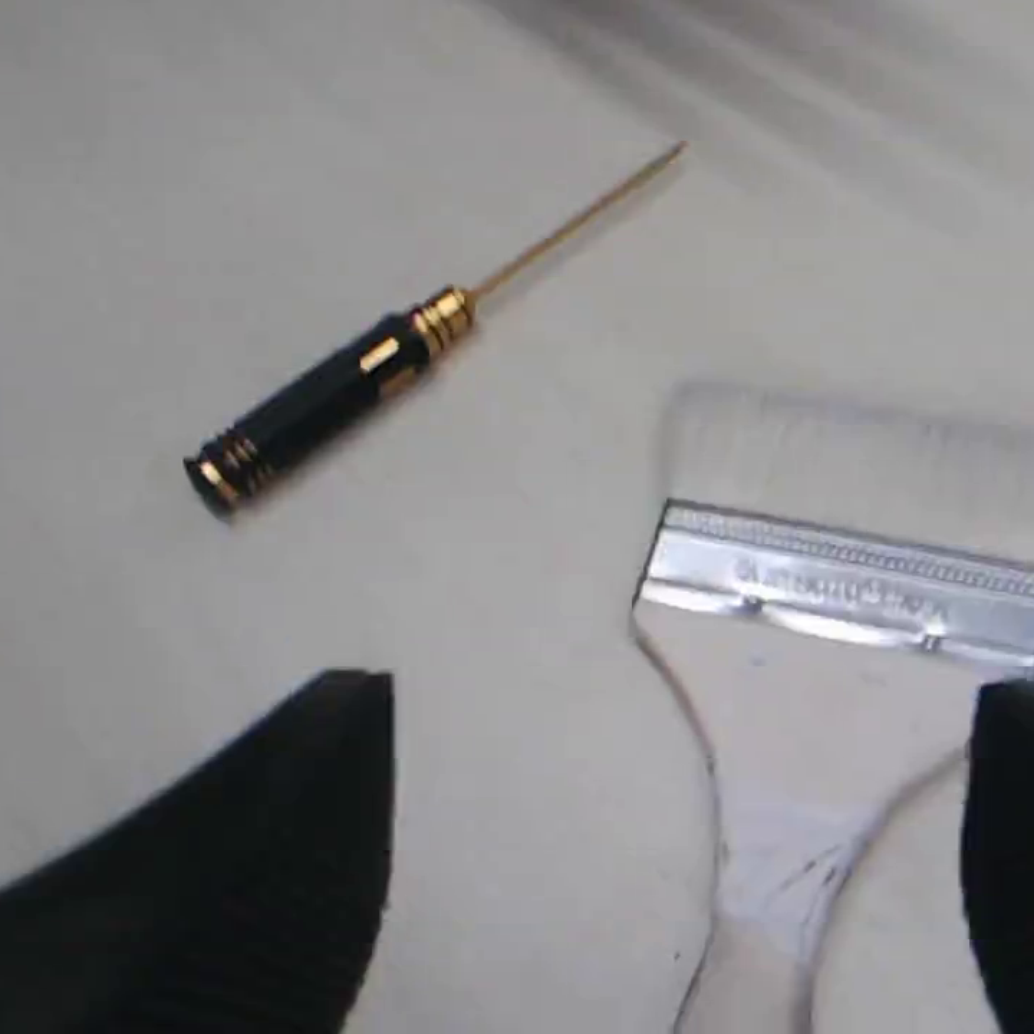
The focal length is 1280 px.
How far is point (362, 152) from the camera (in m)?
0.402
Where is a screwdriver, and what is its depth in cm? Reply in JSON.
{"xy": [343, 388], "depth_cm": 33.3}
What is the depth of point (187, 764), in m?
0.298
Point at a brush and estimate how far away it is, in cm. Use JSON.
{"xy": [846, 582], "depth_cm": 30.2}
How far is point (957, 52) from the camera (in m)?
0.395
